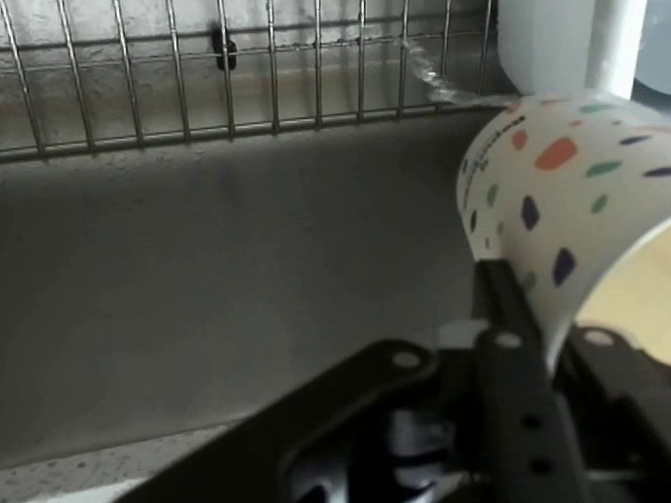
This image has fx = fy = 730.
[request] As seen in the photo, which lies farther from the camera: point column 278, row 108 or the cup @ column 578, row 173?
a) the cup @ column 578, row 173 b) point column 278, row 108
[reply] b
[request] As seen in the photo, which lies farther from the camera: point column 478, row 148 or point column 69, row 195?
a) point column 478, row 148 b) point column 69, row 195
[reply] b
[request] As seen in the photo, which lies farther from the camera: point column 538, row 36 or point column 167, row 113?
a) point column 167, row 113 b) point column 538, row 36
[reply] a
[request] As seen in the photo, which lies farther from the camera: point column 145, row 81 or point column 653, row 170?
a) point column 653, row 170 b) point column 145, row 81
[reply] b
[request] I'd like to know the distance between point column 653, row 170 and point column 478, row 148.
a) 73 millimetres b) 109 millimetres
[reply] a
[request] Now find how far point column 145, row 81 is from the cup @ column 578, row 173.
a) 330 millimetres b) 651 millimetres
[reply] a
